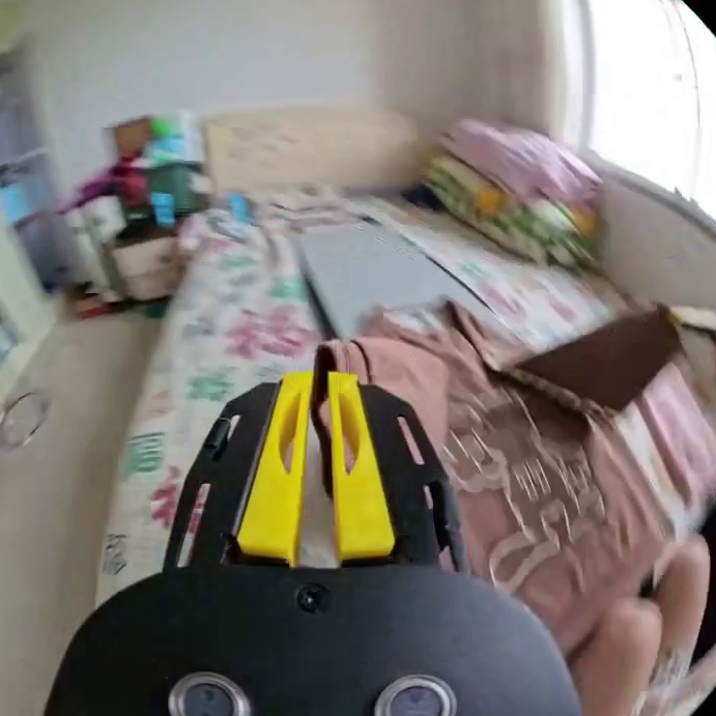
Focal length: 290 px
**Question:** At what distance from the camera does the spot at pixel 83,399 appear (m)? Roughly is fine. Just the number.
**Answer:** 1.4

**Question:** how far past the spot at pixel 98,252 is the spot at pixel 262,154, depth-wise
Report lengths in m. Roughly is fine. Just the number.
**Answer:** 0.4

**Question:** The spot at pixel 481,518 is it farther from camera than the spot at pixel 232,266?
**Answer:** no

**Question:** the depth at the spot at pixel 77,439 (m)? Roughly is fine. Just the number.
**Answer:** 1.2

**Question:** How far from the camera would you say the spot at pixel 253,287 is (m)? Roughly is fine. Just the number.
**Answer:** 1.2

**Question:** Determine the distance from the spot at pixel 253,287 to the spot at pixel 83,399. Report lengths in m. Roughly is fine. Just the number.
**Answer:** 1.6

